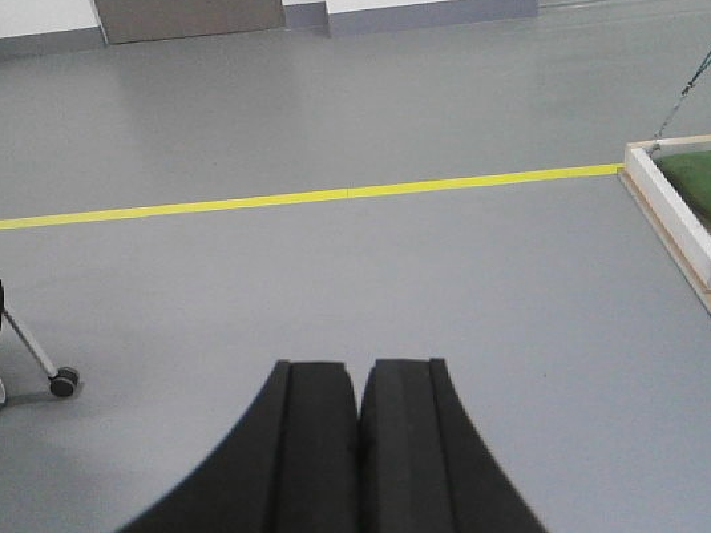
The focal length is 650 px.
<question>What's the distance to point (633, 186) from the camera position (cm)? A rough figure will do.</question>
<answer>174</answer>
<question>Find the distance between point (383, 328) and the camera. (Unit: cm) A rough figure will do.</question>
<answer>143</answer>
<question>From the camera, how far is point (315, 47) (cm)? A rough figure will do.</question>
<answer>295</answer>
